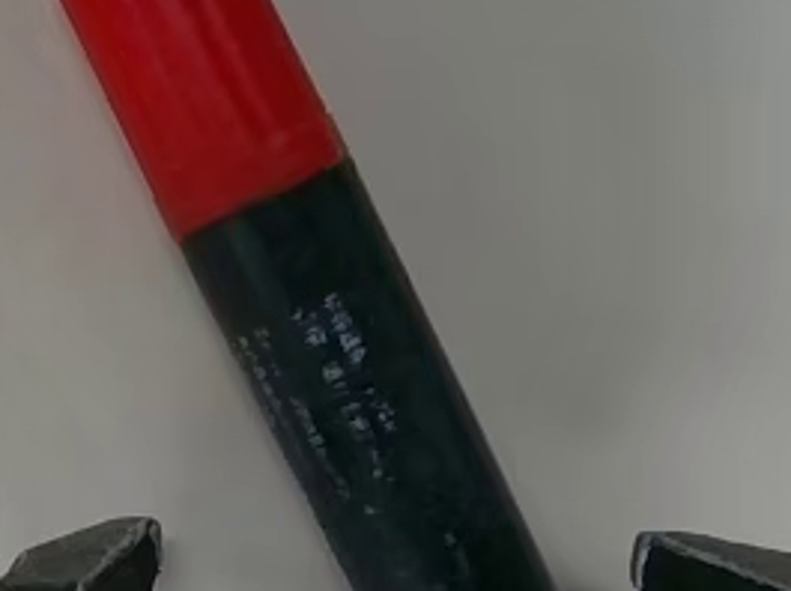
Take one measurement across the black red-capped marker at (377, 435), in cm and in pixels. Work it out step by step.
Actual size ≈ 1.7 cm
Endpoints: (297, 476), (460, 394)
Size in pixels = √((460 − 297)² + (476 − 394)²) = 182 px
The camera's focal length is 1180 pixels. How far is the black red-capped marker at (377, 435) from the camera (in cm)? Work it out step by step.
Distance from the camera = focal length × actual size ÷ size in pixels = 1180 × 1.7 ÷ 182 = 11.0 cm
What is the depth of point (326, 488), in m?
0.111
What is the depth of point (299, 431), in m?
0.110
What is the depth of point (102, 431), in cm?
11.5
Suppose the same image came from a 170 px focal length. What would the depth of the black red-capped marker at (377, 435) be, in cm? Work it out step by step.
Distance from the camera = focal length × actual size ÷ size in pixels = 170 × 1.7 ÷ 182 = 1.6 cm
